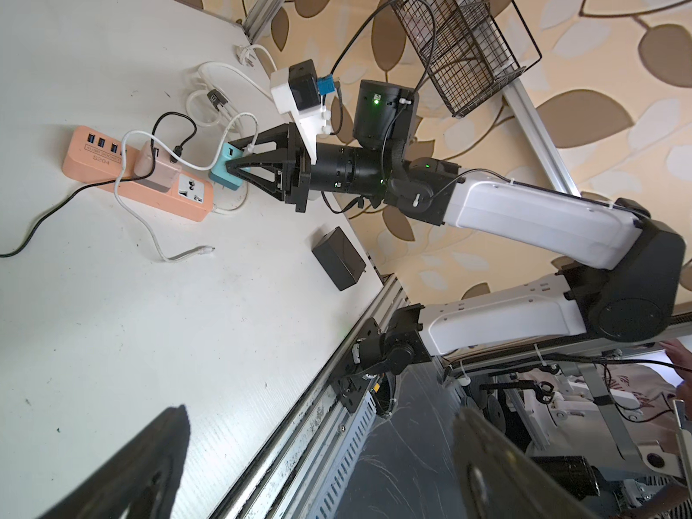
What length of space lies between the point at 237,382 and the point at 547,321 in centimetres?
38.8

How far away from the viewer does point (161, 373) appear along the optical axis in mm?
293

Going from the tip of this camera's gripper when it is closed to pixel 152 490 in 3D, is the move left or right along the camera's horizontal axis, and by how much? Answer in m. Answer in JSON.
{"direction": "left", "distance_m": 0.044}

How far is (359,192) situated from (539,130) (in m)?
0.409

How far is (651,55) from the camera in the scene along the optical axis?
0.504 metres

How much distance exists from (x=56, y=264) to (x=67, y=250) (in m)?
0.017

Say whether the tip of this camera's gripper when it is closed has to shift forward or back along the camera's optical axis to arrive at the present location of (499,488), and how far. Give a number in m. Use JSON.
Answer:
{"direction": "back", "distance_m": 0.020}

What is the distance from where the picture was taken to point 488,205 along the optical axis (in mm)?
351

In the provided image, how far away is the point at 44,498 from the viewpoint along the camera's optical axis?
0.202m

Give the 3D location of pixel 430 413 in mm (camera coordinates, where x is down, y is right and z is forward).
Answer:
(327, 188, 680)

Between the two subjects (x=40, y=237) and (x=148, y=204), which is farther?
(x=148, y=204)

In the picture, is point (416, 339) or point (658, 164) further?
point (658, 164)

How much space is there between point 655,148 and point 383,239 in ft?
1.673

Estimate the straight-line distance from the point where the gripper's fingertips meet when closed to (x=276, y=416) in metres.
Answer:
0.331

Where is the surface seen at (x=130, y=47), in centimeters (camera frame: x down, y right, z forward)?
(-30.6, -33.4, 41.5)

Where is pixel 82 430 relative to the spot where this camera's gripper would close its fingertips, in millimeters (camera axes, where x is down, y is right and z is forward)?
(89, -220, 136)

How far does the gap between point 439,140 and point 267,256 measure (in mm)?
465

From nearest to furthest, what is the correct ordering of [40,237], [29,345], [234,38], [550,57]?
[29,345]
[40,237]
[550,57]
[234,38]

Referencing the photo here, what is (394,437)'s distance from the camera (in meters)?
0.549

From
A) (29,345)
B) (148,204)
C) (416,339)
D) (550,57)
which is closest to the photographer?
(29,345)

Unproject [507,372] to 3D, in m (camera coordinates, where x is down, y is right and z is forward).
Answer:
(0.263, 0.397, 0.764)

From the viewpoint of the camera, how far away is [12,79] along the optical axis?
11.07 inches

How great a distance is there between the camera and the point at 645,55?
1.661 ft

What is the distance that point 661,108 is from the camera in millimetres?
520

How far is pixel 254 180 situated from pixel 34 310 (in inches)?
9.90

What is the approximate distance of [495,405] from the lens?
3.201 ft

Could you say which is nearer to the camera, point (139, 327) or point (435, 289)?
point (139, 327)
